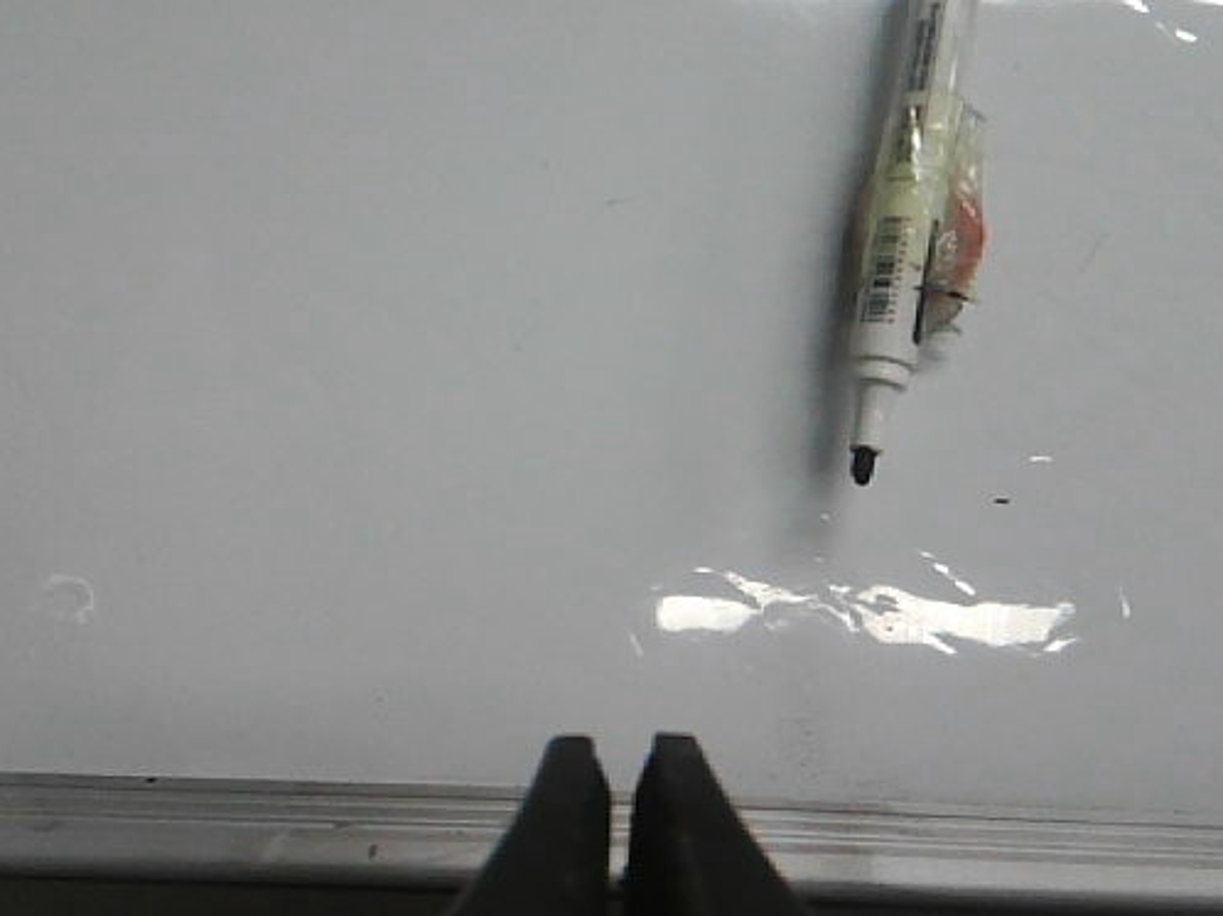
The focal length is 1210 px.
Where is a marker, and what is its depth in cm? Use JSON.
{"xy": [904, 209], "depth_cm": 25.6}
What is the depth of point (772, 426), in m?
0.276
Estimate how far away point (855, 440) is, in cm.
25.7
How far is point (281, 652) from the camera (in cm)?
26.4
